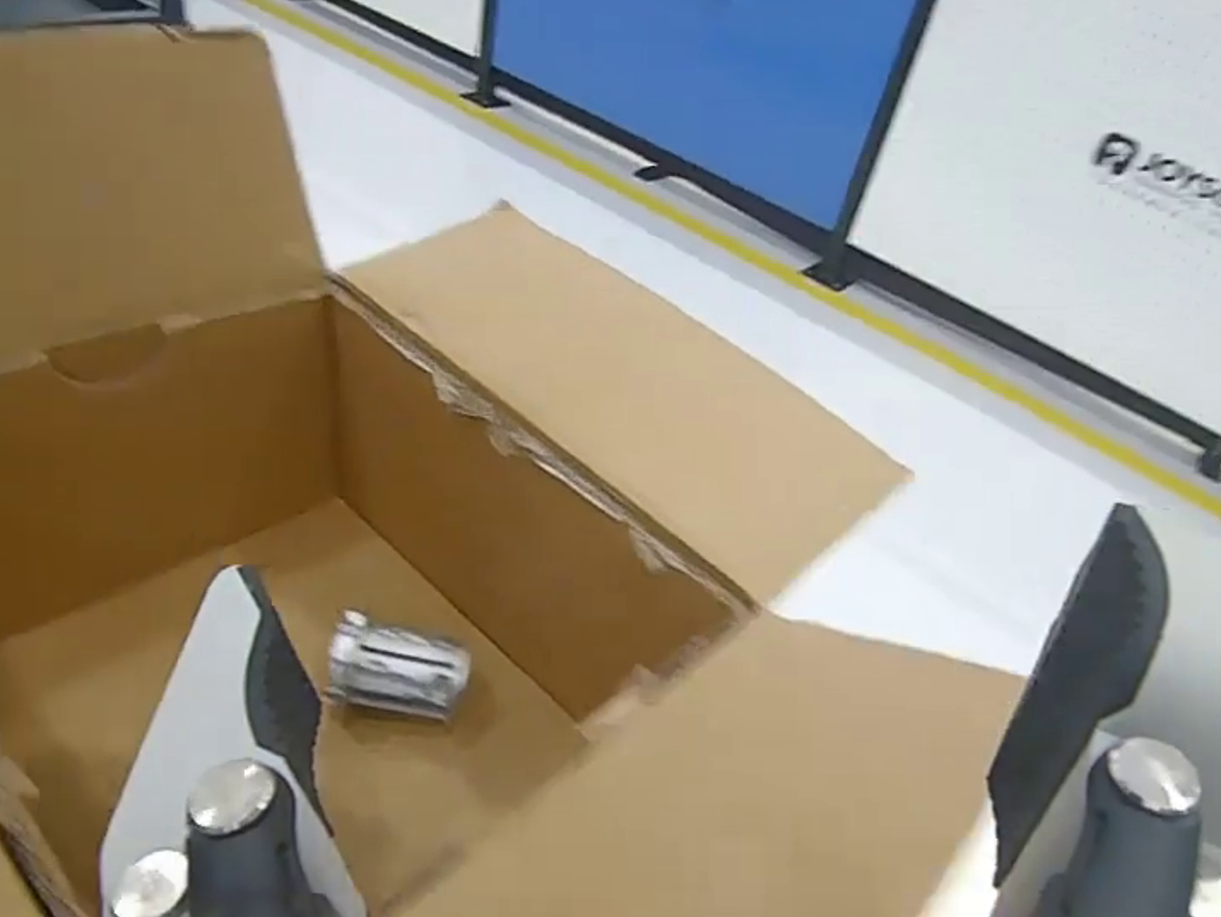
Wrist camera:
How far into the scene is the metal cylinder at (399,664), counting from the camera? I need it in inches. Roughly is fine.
Approx. 16 in.
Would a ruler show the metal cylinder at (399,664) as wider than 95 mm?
No.
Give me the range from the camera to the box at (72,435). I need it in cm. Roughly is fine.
Approx. 38 cm.
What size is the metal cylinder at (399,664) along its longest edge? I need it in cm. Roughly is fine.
Approx. 7 cm.
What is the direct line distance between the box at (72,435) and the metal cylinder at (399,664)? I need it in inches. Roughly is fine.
Approx. 7 in.
